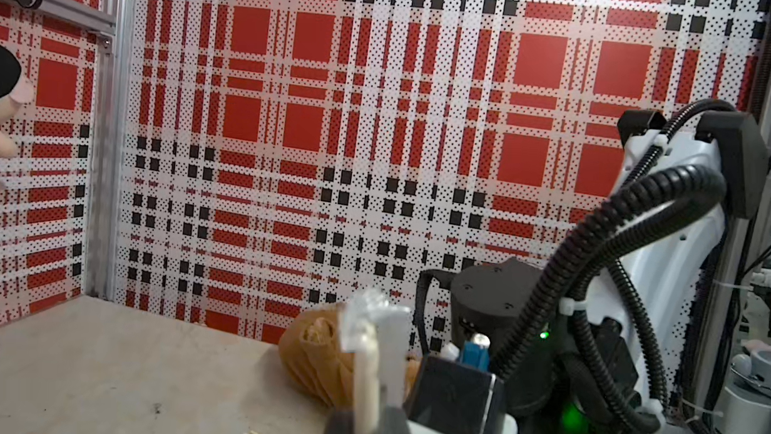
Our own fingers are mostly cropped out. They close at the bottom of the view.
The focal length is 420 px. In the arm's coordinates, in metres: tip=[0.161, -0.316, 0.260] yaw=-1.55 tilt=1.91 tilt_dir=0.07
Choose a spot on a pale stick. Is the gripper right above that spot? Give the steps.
Pale stick: at (367, 387)
Spot straight below the gripper: (363, 432)
Offset right in the picture ≈ -0.001 m
Offset up in the picture ≈ -0.011 m (measured in the arm's xy plane; from this camera angle, the point appears above the landing spot)
Picture right, in the arm's axes = (cos(yaw), sin(yaw)) = (cos(-1.55), sin(-1.55)) = (0.021, -1.000)
Picture up, in the arm's axes = (-sin(yaw), cos(yaw)) = (1.000, 0.021)
Move = offset right * picture right + offset up * picture up = -0.001 * (0.021, -1.000) + (-0.011) * (1.000, 0.021) = (-0.011, 0.001) m
New position = tip + move = (0.161, -0.316) + (-0.011, 0.001) = (0.150, -0.315) m
Distance to move = sqrt((-0.011)^2 + 0.001^2) = 0.011 m
Lined up (within 0.02 m)? 0.011 < 0.02, so yes
